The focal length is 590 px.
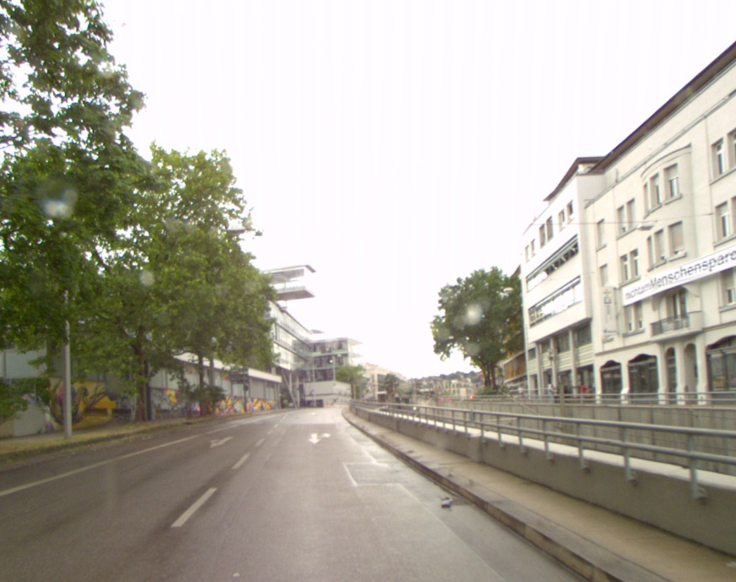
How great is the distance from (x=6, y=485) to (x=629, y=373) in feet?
134

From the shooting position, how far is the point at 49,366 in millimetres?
31034

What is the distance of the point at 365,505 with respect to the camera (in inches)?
334

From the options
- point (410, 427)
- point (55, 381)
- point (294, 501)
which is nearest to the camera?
point (294, 501)

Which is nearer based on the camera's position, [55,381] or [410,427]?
[410,427]

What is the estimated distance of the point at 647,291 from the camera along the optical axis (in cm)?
4009

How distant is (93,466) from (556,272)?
47.4 metres

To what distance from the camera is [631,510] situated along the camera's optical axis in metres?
5.86

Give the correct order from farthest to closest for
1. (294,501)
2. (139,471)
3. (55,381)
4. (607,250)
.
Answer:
(607,250)
(55,381)
(139,471)
(294,501)

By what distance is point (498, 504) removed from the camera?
774 centimetres

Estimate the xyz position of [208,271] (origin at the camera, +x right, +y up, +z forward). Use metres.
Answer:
(-7.90, 0.87, 28.68)

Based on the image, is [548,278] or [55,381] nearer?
[55,381]

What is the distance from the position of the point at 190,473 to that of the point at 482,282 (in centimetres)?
6954

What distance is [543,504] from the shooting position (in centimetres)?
749

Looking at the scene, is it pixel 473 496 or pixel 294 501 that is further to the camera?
pixel 294 501

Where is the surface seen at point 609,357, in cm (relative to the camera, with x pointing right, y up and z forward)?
(1759, -520, 4563)

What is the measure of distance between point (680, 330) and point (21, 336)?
3583cm

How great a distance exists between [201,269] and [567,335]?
138 ft

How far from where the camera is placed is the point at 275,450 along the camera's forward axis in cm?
1729

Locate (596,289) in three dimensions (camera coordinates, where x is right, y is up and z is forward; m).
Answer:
(17.02, -0.26, 47.79)

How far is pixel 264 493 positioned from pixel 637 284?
123ft

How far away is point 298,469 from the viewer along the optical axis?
12.8m

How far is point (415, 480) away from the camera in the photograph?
10985 mm
